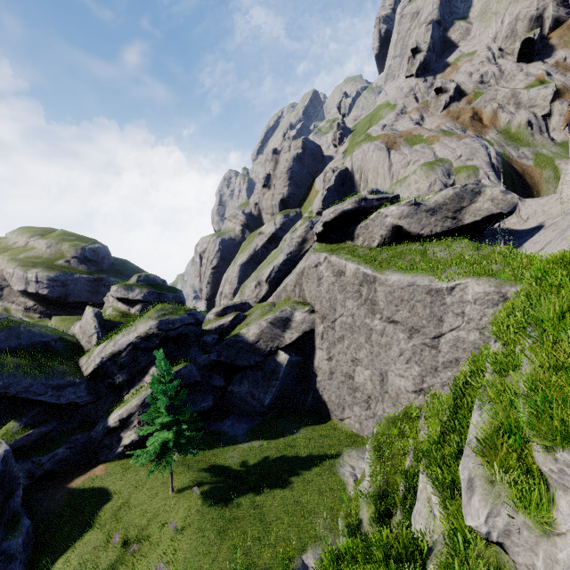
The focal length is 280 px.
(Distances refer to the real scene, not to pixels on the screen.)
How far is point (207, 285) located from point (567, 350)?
6574 centimetres

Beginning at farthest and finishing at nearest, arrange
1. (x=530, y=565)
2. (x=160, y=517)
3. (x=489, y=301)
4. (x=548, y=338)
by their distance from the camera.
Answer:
(x=160, y=517) → (x=489, y=301) → (x=548, y=338) → (x=530, y=565)

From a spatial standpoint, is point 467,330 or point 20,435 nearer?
point 467,330

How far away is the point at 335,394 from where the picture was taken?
30.3 meters

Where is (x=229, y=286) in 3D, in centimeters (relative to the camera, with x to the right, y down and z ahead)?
(-1219, 29, 6244)

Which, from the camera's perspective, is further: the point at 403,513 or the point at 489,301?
the point at 489,301

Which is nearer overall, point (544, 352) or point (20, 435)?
point (544, 352)

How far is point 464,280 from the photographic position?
18.2 m

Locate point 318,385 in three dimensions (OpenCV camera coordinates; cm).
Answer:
(380, 1139, 3241)

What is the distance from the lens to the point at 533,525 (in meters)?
5.33

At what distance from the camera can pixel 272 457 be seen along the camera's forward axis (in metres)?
25.0

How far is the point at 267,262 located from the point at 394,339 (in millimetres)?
27305

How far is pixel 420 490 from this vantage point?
11703mm

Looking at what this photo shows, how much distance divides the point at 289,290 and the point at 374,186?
29.2 m

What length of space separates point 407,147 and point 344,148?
28540 mm

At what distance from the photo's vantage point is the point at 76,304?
158ft

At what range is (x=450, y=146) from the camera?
45.4 meters

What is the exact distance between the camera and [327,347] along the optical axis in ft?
101

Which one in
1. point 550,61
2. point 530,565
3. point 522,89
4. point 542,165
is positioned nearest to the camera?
point 530,565

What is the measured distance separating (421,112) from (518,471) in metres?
72.6

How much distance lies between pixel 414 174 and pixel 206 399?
131 ft

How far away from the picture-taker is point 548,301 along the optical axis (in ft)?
23.7

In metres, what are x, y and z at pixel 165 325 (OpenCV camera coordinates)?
(-11.19, 3.79, 26.62)
